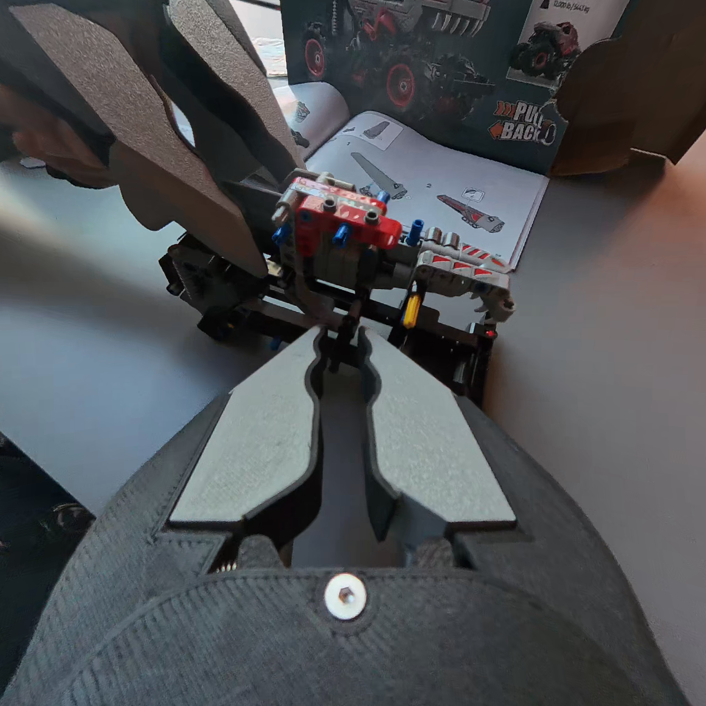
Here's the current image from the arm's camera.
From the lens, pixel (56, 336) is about 7.9 in away.
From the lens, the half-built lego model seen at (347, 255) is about 5.3 in away.
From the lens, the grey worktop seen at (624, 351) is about 8.3 in away.
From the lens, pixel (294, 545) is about 5.8 in away.
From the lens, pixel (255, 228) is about 6.2 in away.
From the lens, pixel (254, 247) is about 5.5 in away.
